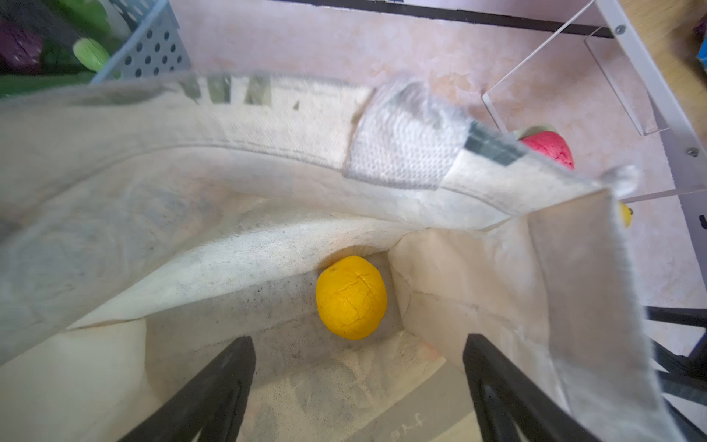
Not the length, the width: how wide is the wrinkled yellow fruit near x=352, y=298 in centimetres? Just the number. 6.8
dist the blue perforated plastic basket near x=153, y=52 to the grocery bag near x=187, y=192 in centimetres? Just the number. 20.9
